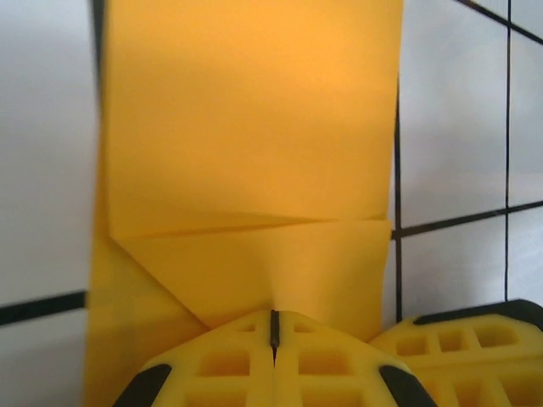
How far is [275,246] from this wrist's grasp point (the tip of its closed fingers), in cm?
2.3

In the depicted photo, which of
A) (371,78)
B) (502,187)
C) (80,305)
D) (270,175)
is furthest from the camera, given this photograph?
(502,187)

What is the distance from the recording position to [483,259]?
17.1cm

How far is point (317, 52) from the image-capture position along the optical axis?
0.338ft

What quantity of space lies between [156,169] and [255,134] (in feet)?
0.10

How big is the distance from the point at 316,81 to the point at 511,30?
150mm

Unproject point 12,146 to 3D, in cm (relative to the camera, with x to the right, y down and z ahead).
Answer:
(-4.8, -1.1, 6.2)

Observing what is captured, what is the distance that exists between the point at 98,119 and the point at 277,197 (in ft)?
0.16

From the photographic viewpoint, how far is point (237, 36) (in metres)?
0.09

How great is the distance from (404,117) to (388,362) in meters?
0.10

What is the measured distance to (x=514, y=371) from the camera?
3.36 inches

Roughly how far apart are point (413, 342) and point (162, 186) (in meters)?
0.10

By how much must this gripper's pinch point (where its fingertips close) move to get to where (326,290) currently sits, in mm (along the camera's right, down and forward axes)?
(17, -7, 15)

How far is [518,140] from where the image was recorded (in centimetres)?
19.1

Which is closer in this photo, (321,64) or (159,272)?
(159,272)

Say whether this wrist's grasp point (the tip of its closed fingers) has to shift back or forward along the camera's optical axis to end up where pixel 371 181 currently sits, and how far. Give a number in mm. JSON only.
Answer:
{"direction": "forward", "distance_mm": 26}

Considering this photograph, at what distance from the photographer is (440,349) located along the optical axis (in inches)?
4.26

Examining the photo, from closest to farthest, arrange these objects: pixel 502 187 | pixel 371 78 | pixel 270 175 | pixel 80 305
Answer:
1. pixel 80 305
2. pixel 270 175
3. pixel 371 78
4. pixel 502 187

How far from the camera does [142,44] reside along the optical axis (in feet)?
0.24

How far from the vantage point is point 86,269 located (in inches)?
2.75

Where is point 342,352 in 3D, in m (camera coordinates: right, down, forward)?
(0.015, 0.031, 0.070)

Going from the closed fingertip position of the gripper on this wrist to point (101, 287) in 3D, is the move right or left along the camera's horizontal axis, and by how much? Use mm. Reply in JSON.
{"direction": "left", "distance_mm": 38}

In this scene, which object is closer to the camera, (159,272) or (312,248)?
(159,272)

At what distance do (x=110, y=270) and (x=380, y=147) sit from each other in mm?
96

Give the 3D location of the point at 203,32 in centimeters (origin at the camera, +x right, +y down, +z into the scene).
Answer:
(-1.6, -4.3, 8.2)

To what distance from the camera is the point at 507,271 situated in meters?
0.19
